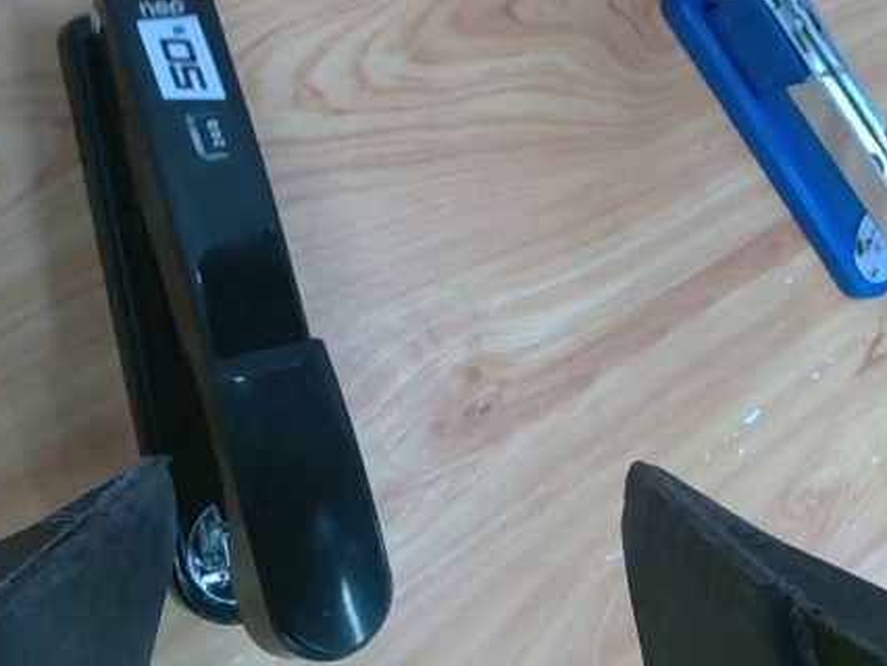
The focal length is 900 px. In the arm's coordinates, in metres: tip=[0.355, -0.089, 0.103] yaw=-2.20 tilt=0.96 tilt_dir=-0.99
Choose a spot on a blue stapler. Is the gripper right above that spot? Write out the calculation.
Blue stapler: at (742, 13)
Spot straight below the gripper: (323, 459)
Gap right in the picture ~ 0.160 m
Gap up in the picture ~ 0.132 m
Picture right, in the arm's axes = (cos(yaw), sin(yaw)) = (cos(-2.20), sin(-2.20)) = (-0.589, -0.808)
Picture up, in the arm's axes = (-sin(yaw), cos(yaw)) = (0.808, -0.589)
Move = gap right * picture right + gap up * picture up = 0.160 * (-0.589, -0.808) + 0.132 * (0.808, -0.589) = (0.012, -0.207) m
New position = tip + move = (0.355, -0.089) + (0.012, -0.207) = (0.367, -0.296) m
Distance to move = sqrt(0.012**2 + (-0.207)**2) = 0.207 m
Lined up (within 0.02 m)? 0.207 >= 0.02, so no
